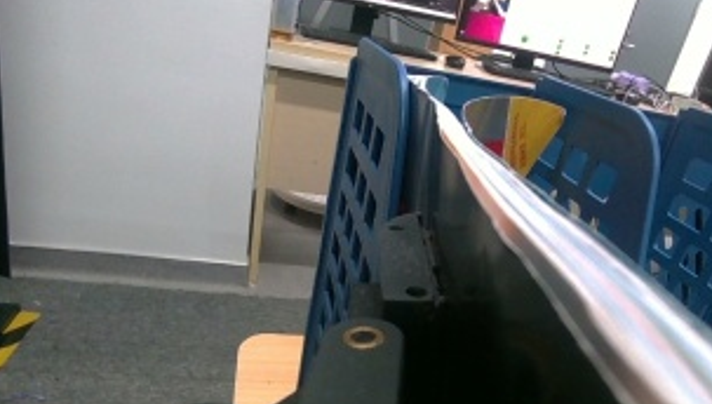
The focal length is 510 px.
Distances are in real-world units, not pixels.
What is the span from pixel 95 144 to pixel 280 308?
668 millimetres

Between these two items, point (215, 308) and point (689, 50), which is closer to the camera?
point (215, 308)

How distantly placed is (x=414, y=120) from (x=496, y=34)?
180.4 centimetres

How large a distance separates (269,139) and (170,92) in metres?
0.273

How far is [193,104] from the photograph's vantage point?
4.454 feet

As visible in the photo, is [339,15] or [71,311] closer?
[71,311]

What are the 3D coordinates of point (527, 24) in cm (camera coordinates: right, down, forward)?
(59.9, -61.7, 176.9)

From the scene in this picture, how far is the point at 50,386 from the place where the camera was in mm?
1104

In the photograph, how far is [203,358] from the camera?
1.256 m

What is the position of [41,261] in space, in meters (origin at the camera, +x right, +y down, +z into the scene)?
(-0.876, 0.169, 1.450)

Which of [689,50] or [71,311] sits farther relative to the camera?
[689,50]

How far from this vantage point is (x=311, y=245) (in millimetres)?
1889

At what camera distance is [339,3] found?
1.823 meters

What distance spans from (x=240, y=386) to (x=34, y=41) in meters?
1.222

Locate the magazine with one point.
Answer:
(614, 332)

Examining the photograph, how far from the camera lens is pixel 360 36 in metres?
1.788

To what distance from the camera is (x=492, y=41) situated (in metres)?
1.782

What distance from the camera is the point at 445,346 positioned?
0.278ft
